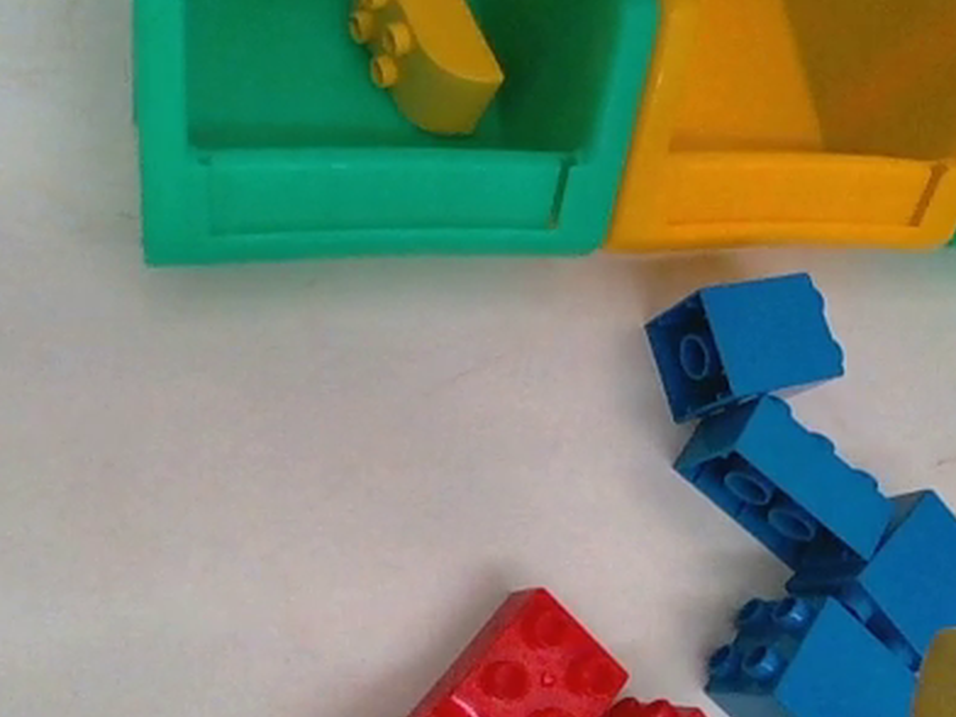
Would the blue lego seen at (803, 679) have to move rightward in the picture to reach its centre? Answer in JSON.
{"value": "no"}
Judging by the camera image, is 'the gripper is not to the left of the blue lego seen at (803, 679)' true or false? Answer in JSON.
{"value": "false"}
